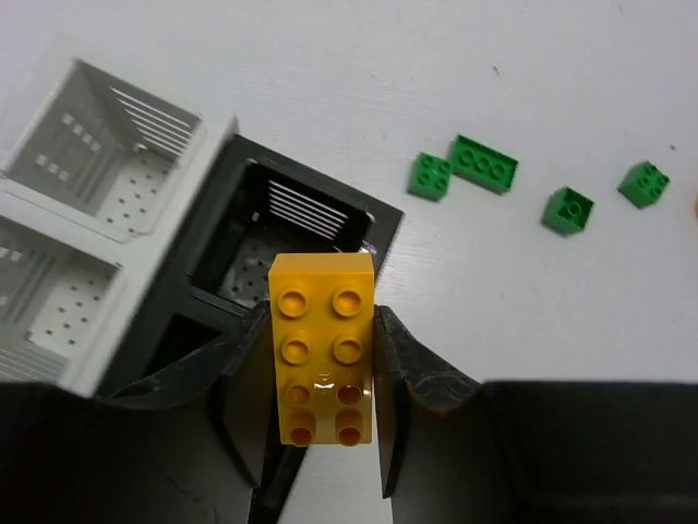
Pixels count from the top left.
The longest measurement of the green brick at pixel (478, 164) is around 6 cm.
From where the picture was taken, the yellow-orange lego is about 13 cm away.
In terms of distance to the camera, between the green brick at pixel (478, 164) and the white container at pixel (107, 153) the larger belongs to the green brick.
